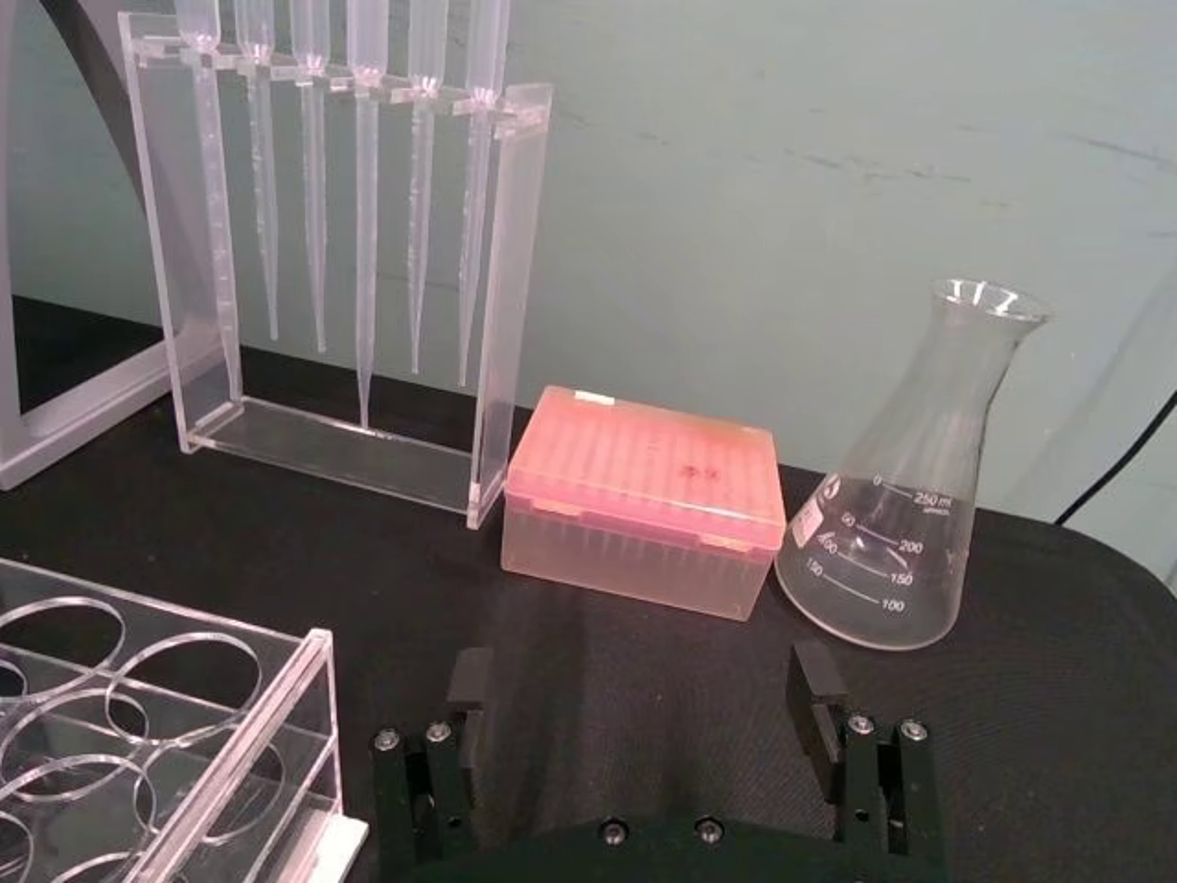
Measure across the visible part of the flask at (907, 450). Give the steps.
Actual span: about 15.7 cm
Endpoints: (850, 643), (958, 280)
Apparent span = sqrt((958 - 850)^2 + (643 - 280)^2) = 379 px
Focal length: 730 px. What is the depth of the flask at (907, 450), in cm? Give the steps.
Distance from the camera = focal length * actual span / apparent span = 730 * 15.7 / 379 = 30.2 cm
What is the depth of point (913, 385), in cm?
28.9
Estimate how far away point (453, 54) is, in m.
0.625
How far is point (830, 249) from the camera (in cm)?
65.8
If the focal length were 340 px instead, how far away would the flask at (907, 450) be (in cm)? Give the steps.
Distance from the camera = focal length * actual span / apparent span = 340 * 15.7 / 379 = 14.1 cm
